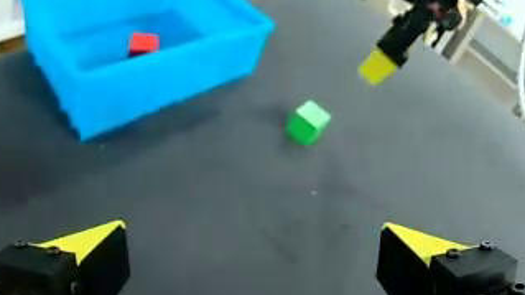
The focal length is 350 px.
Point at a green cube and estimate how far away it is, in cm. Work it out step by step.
Position in the image: (308, 122)
Endpoints: (293, 139), (320, 105)
Span in the image = √((320 - 293)² + (139 - 105)²) = 43 px
Actual span ≈ 4.4 cm
Depth = focal length · actual span / span in the image = 350 · 4.4 / 43 = 35.8 cm
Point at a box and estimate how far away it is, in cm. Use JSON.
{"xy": [99, 94], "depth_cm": 24.7}
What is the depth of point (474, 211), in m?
0.355
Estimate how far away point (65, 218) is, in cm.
20.7
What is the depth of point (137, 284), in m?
0.192
